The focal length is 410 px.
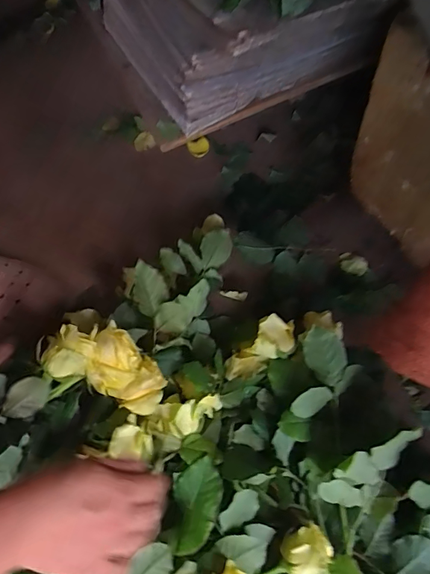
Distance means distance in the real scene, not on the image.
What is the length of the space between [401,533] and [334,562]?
0.073 meters

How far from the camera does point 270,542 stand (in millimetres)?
444

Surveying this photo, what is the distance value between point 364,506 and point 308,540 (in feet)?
0.226

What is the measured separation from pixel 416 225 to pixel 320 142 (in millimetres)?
238

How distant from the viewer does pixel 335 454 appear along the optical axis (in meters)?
0.463

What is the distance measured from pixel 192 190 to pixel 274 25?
341 mm

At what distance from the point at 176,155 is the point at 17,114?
0.322 meters

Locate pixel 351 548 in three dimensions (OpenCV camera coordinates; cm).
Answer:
(14.0, 26.4, 43.6)

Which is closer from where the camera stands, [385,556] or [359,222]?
[385,556]

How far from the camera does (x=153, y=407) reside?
0.451m

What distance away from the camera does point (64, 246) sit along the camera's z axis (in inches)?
24.91

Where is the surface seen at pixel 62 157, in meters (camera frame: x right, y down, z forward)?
(-0.264, -0.226, 0.716)

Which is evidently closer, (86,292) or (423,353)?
(423,353)

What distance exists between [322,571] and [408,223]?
39.1 centimetres

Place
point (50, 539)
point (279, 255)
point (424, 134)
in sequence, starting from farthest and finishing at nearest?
point (279, 255)
point (424, 134)
point (50, 539)

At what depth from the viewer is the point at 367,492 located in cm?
43.4

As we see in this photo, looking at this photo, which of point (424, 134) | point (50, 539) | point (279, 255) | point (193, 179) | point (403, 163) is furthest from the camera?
point (193, 179)

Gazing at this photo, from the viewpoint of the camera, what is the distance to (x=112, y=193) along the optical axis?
0.678 meters

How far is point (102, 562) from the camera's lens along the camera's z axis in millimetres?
331

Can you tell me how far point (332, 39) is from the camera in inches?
16.05

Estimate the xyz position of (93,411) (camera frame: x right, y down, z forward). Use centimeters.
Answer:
(-12.1, 12.3, 43.6)

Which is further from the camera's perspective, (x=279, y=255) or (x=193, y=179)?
(x=193, y=179)

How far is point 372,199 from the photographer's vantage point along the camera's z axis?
55.2 centimetres
